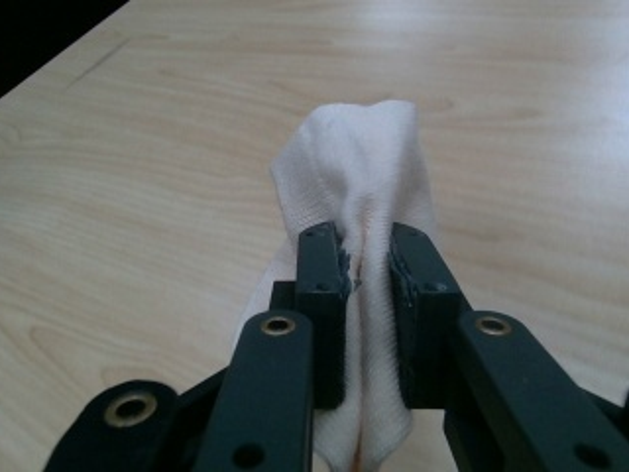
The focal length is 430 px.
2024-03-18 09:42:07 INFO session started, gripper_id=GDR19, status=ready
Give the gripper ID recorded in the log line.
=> GDR19
The pale pinkish-white cloth located at (356, 177) or the spot at pixel (244, 354), farther from camera?
=> pale pinkish-white cloth located at (356, 177)
Say the depth of the spot at pixel (486, 126). Report lengths in millimetres. A rough figure will do. Just the number.
=> 242
Estimate the camera's range to the spot at pixel (386, 122). Report lengths in millimetres. A rough figure will do. Just the number.
=> 135
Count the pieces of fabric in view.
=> There is one piece of fabric.
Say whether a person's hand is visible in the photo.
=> No, there is no person's hand in view.
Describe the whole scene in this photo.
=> A dark two-fingered gripper is pinching a pale, pinkish-white piece of fabric that bunches up between its fingers. Beneath it is a light wood-grain surface, with a dark area in the top left corner.
